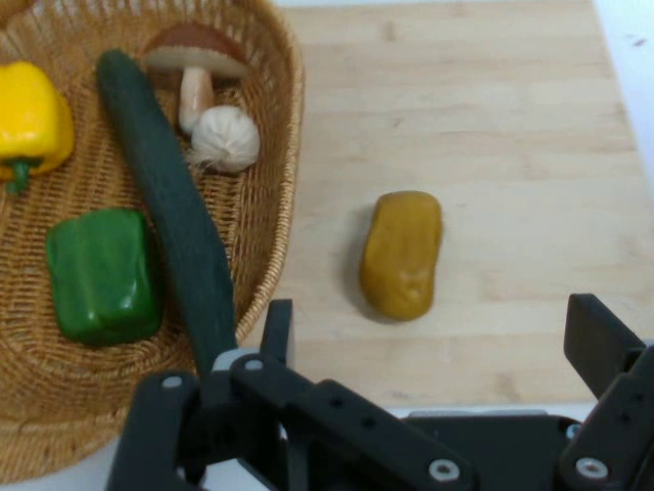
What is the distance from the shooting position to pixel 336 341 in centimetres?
42.8

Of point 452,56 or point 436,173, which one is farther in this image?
point 452,56

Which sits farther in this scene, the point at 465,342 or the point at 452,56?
the point at 452,56

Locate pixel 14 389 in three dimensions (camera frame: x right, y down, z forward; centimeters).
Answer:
(-20.2, 9.3, 40.2)

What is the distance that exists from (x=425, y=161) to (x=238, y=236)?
16.1cm

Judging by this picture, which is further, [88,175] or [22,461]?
[88,175]

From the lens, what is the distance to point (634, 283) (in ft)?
1.476

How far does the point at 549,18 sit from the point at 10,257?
48.9 centimetres

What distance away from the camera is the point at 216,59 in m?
0.465

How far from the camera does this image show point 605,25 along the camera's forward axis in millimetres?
560

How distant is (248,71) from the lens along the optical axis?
0.503 metres

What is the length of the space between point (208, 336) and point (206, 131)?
0.554ft

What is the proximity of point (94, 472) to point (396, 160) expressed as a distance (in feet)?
1.015

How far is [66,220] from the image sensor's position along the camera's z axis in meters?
0.391

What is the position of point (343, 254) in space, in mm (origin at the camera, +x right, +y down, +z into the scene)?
(12, 7, 458)

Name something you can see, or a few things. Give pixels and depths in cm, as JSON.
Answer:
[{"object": "cutting board", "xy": [511, 102], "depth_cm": 51.9}]

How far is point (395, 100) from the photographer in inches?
20.45

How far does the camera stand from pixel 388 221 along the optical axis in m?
0.421
